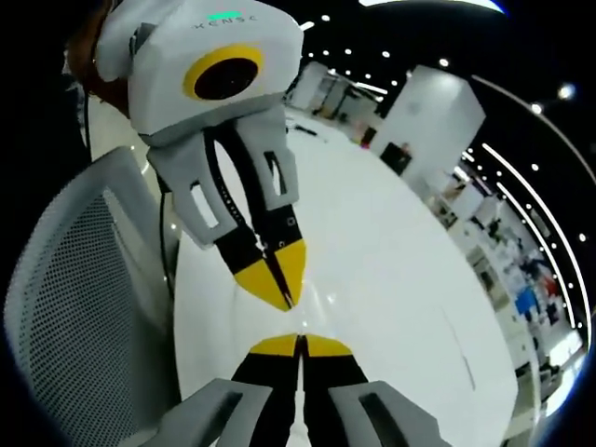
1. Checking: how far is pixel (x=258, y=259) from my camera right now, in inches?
4.5 inches
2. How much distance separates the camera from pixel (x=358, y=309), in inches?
11.9 inches
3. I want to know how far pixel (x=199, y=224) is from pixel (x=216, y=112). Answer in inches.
2.4 inches
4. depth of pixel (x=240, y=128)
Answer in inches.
3.8 inches
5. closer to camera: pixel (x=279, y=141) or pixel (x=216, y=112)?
pixel (x=216, y=112)
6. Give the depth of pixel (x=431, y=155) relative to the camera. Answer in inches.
77.3 inches
